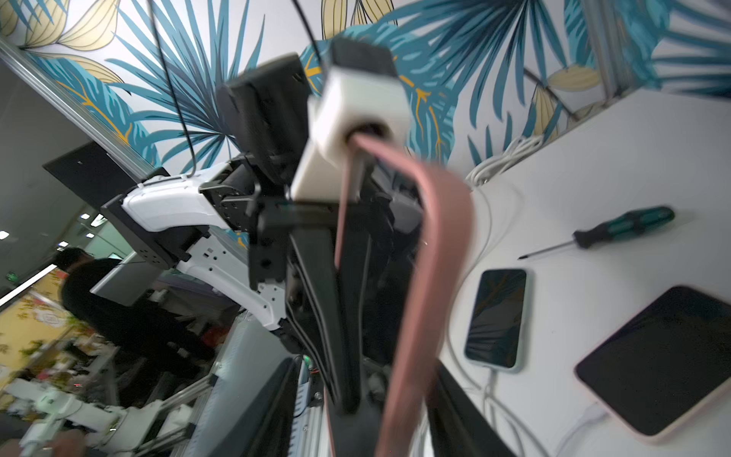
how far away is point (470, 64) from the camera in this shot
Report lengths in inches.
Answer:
22.0 in
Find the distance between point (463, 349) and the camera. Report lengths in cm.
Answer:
38.9 cm
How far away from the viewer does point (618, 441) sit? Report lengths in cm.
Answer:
24.2 cm
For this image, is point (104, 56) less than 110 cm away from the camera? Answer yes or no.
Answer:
Yes
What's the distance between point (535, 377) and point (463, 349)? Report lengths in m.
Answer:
0.095 m
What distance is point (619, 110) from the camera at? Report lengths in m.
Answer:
0.496 m
